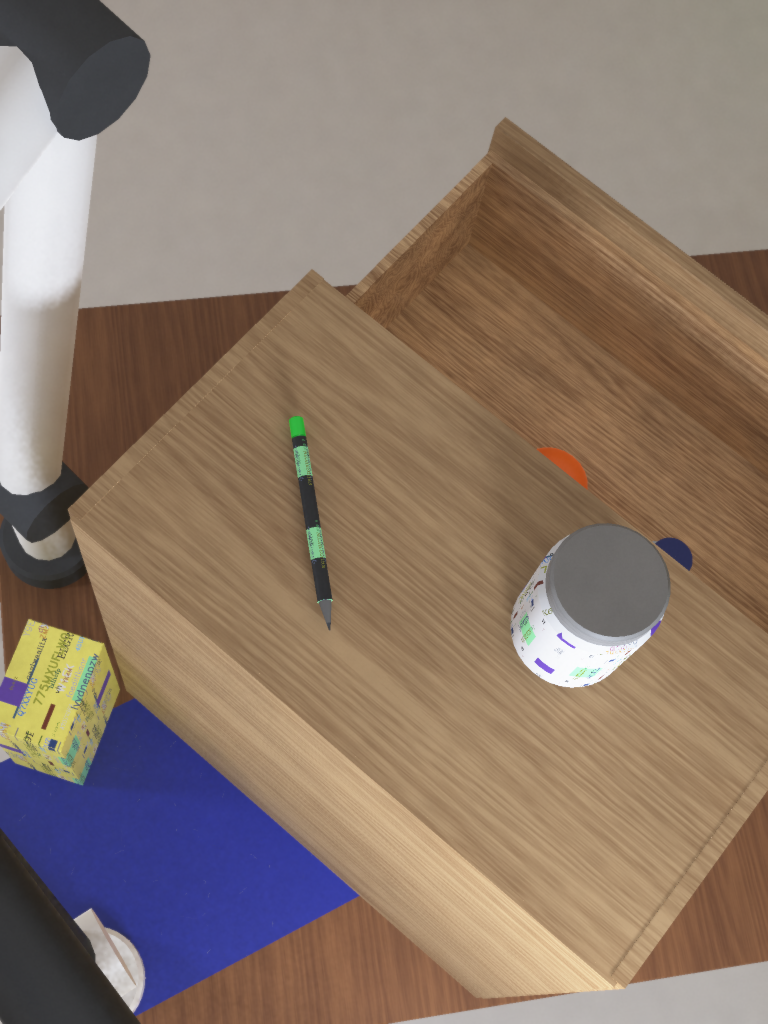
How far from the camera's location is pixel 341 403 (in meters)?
0.910

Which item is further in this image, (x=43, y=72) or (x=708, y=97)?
(x=708, y=97)

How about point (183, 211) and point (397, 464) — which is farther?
point (183, 211)

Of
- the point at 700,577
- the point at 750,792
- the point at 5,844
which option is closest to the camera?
the point at 5,844

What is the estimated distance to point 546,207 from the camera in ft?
3.376

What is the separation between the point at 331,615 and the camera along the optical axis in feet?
2.824

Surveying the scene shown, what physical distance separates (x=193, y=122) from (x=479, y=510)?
1.855 metres

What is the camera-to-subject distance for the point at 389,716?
2.766 ft

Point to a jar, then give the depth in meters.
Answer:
[590, 605], 0.765 meters

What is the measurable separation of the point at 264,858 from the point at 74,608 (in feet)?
0.985

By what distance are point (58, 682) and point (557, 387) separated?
47.1cm

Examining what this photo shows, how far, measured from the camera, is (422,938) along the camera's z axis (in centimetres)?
120.5

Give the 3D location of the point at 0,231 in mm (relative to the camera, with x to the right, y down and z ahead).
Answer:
(-672, -492, 2441)

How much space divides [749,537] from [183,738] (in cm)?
55.2

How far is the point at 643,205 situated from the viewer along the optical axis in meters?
2.595

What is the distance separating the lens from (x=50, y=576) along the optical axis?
4.317 feet

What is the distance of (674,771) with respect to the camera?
33.44 inches

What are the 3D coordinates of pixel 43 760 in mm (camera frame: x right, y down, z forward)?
(-295, 215, 1206)
